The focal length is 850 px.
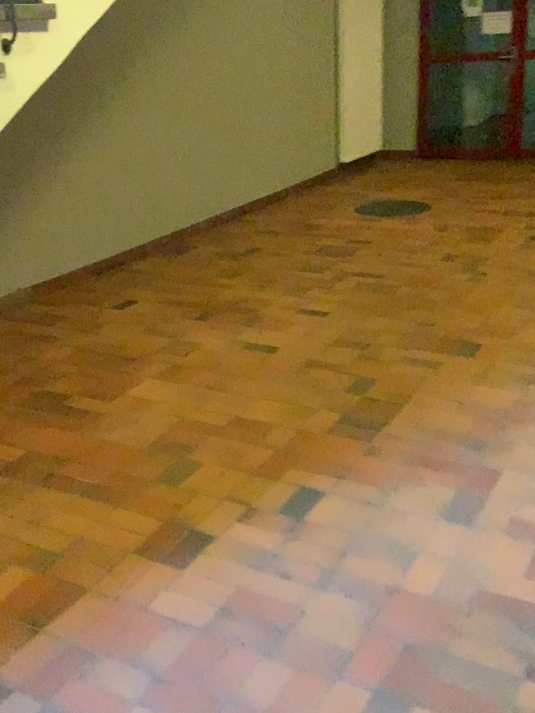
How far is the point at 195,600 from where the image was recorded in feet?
8.10

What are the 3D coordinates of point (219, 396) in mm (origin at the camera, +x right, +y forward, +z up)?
(-217, 3819, -182)

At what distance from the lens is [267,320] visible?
472cm

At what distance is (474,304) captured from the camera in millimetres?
4779

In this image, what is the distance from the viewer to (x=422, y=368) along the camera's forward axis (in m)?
4.00

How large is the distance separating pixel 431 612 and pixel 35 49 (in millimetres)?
2203

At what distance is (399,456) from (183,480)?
819mm

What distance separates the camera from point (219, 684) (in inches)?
84.5

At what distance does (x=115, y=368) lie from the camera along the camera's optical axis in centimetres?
420

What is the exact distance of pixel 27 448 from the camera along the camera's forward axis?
11.2 ft

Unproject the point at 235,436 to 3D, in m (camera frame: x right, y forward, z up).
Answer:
(-0.13, 3.45, -0.33)

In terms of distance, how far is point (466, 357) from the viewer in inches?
162

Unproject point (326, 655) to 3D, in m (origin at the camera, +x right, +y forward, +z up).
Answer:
(0.16, 2.23, -0.79)

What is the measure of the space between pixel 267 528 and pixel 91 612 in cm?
66

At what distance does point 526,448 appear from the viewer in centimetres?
326
